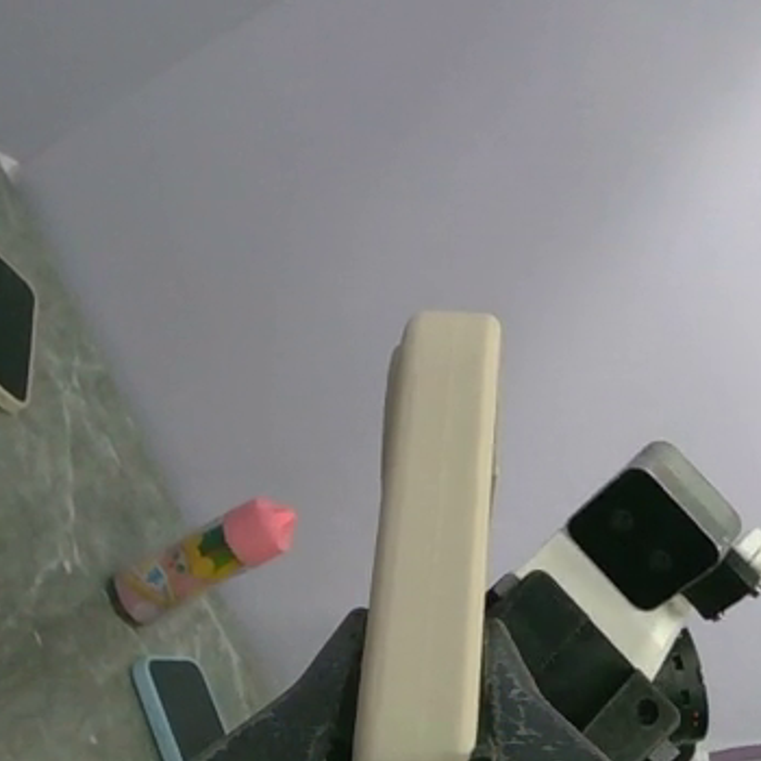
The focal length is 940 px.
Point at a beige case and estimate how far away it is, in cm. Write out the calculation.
Pixel: (422, 644)
Opposite edges: (367, 623), (480, 632)
Span in the image = √((480 − 367)² + (632 − 623)²) = 113 px
True span ≈ 1.2 cm
Depth = focal length × true span ÷ span in the image = 940 × 1.2 ÷ 113 = 10.0 cm
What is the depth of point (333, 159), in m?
0.828
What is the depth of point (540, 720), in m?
0.098
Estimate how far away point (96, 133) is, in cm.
85.1
